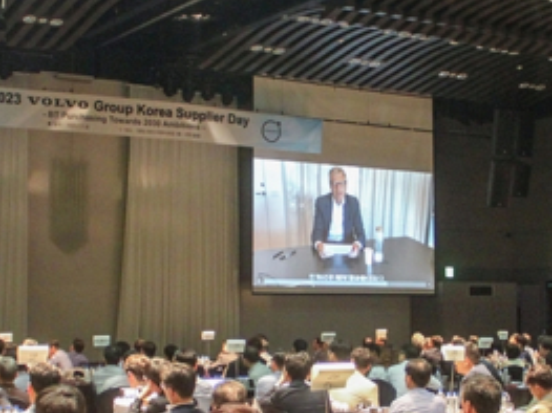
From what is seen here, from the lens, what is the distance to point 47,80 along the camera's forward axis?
15424mm

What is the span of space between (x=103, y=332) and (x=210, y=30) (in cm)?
494

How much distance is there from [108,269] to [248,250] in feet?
7.30

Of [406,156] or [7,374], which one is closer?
[7,374]

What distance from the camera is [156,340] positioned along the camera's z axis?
15.5 metres

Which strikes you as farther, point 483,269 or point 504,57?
point 483,269

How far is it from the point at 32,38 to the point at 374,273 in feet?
20.6

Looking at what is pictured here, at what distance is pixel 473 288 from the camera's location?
18743 millimetres

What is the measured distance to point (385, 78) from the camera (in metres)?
16.7

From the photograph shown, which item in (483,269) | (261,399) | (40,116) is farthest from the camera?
(483,269)

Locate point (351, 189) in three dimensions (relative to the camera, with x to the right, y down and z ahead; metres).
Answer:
(1.22, -0.26, 16.37)

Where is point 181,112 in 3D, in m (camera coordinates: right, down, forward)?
(-1.29, -1.28, 14.20)

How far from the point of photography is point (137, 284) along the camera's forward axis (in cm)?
1557

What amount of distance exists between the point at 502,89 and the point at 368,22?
5.21m

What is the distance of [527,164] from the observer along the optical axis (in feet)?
57.1

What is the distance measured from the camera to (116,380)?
9.81 metres

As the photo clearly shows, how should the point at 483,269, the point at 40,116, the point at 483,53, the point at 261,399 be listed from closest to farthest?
the point at 261,399, the point at 40,116, the point at 483,53, the point at 483,269

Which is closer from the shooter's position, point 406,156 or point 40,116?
point 40,116

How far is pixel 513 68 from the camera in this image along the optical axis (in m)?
16.7

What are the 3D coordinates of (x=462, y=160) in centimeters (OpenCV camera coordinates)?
(367, -89, 1988)

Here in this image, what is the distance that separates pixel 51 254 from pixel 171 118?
310cm

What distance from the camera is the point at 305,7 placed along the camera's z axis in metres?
12.6

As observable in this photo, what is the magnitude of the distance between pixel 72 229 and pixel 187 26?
12.1ft
